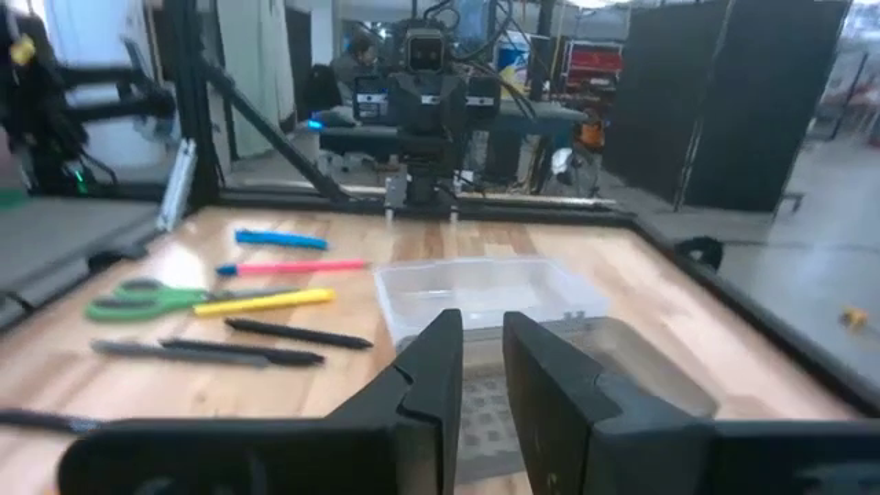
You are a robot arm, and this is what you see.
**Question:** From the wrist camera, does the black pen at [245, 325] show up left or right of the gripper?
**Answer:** left

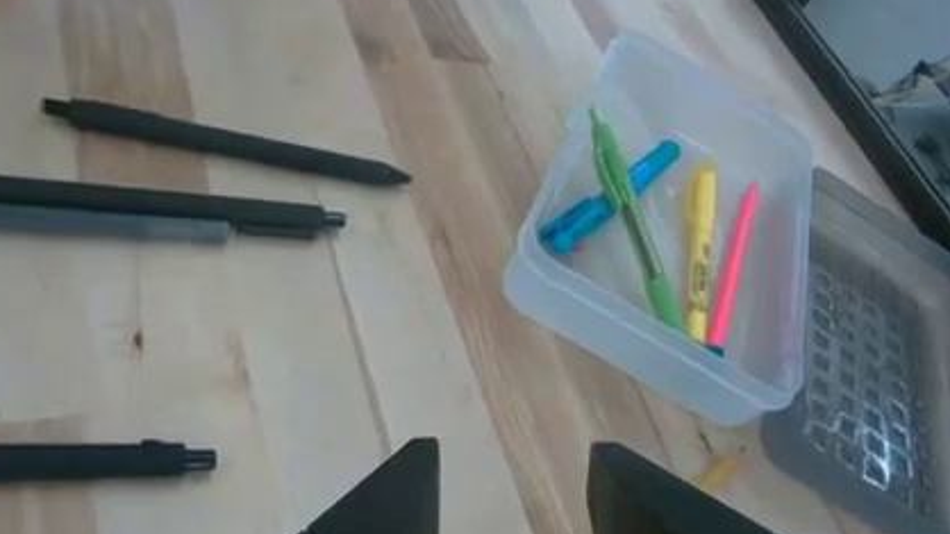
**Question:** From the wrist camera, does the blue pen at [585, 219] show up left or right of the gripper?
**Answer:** right

